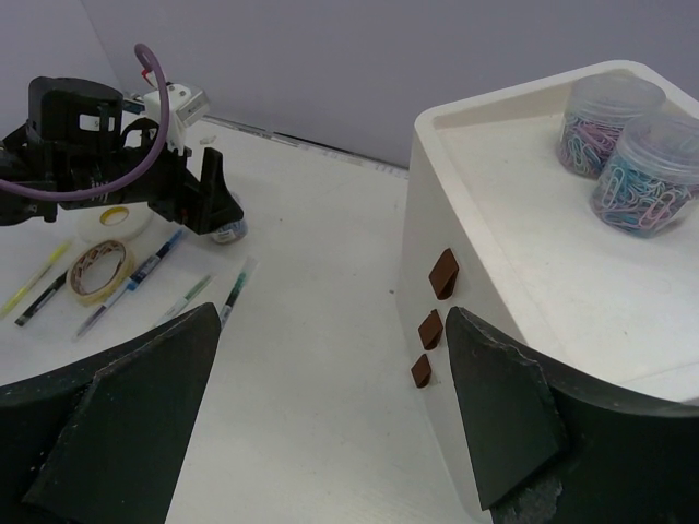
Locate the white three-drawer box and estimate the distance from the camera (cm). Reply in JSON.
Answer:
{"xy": [514, 217], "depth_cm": 29.0}

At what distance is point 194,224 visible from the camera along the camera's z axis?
1.666 feet

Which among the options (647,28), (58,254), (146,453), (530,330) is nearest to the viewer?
(146,453)

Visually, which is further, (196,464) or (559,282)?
(196,464)

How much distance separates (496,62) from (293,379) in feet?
1.544

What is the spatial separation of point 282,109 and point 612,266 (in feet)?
2.135

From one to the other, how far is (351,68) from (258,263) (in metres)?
0.332

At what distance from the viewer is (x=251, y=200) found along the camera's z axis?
671 mm

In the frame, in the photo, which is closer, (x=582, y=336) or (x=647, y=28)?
(x=582, y=336)

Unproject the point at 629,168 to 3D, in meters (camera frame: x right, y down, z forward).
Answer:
(0.169, -0.060, 0.256)

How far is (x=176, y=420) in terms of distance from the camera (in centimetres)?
11.4

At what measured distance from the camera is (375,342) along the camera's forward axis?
505 mm

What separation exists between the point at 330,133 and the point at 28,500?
74.9 centimetres

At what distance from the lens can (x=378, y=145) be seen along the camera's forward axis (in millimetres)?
731

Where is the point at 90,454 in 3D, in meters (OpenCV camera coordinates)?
(-0.047, 0.034, 0.076)

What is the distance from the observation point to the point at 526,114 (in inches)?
14.38

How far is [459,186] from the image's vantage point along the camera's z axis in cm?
29.9

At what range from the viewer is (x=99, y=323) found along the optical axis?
530mm
